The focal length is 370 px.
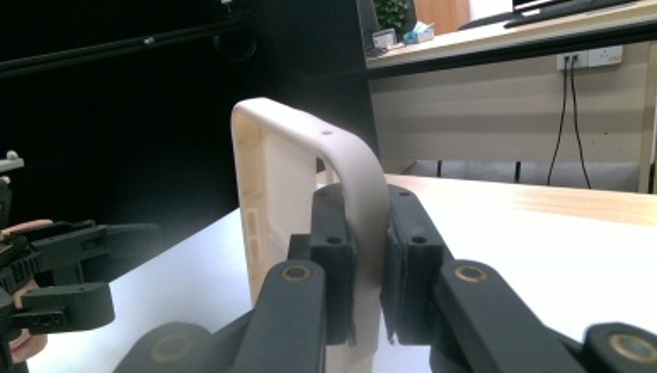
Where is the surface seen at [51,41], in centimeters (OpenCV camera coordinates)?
(-79.3, -41.5, 105.7)

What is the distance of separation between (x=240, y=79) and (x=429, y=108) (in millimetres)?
816

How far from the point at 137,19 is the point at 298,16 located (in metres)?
0.564

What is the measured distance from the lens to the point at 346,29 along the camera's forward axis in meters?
1.315

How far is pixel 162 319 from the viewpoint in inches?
15.14

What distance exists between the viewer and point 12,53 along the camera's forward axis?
993mm

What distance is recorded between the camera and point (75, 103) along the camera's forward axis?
1116 mm

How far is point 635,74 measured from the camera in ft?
3.731

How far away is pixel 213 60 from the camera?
146.2cm

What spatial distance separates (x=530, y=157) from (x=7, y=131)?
1.719 m

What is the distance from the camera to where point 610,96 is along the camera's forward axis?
1.197m

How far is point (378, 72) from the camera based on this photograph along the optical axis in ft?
4.286

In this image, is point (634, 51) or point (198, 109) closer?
point (634, 51)

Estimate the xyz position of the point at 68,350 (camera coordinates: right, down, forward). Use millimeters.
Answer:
(-271, 171, 381)

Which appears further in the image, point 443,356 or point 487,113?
point 487,113

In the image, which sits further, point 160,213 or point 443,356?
point 160,213

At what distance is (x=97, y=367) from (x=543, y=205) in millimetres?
495

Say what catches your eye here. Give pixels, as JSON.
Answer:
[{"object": "case", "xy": [278, 184]}]
